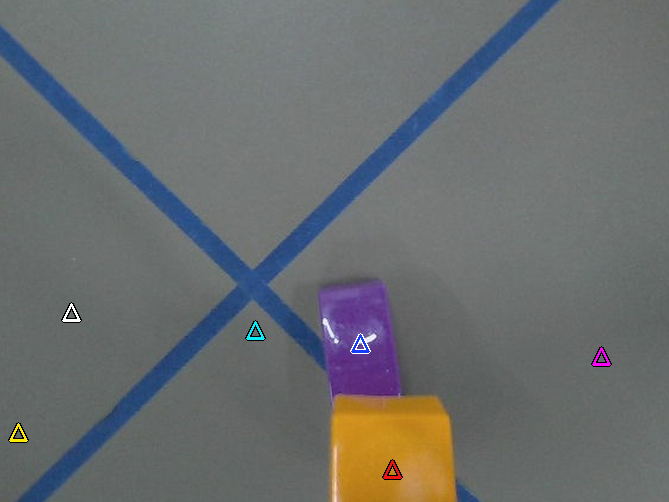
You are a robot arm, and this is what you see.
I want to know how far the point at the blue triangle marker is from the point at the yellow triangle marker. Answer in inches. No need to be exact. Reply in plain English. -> About 7 inches, straight-line.
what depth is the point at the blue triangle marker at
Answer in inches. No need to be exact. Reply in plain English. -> Looks like 10 inches.
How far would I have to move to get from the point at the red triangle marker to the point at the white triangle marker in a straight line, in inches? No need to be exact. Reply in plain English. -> It comes to 8 inches.
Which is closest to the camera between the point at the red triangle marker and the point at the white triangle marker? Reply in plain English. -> Looks like the point at the red triangle marker.
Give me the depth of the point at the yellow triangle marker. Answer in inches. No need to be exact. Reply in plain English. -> Depth: 11 inches.
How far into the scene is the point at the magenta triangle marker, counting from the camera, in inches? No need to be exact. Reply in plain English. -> The point at the magenta triangle marker sits about 11 inches away.
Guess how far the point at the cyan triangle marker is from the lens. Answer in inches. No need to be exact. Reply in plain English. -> I'd estimate 11 inches.
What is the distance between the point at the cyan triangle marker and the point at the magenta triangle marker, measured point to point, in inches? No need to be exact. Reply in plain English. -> They're about 7 inches apart.
